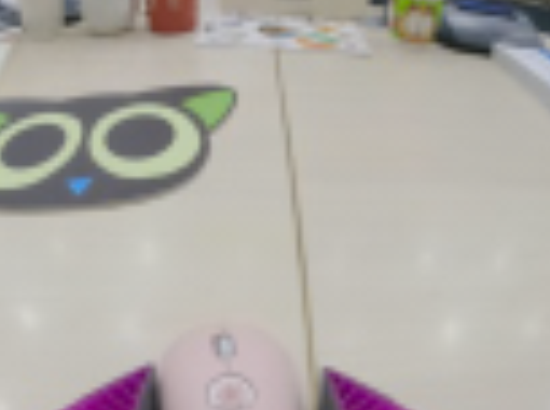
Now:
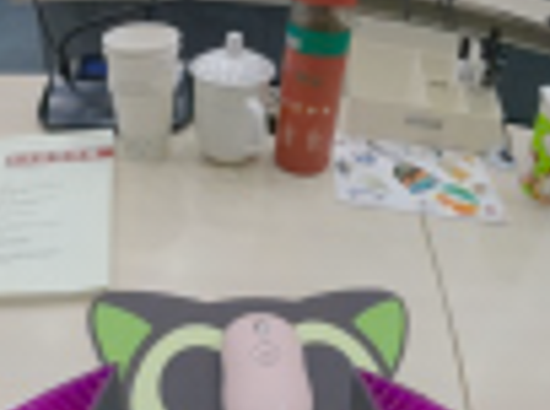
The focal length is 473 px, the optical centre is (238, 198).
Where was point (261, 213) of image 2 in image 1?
[125, 55]
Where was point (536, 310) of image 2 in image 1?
[388, 103]
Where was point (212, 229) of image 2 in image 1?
[80, 66]
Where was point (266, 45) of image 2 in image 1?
hidden
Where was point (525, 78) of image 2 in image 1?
hidden
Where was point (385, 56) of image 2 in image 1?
out of view
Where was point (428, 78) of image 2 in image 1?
out of view
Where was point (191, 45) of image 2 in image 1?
hidden
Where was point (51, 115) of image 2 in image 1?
out of view
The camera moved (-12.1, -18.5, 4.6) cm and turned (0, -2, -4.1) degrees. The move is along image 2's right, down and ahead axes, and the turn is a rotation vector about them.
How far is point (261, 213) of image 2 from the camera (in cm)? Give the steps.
In image 1: (125, 55)
Lens distortion: too large to triangulate
Estimated depth ≈ 46.7 cm
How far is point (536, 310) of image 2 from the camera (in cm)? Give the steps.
In image 1: (388, 103)
Lens distortion: too large to triangulate
Estimated depth ≈ 37.5 cm
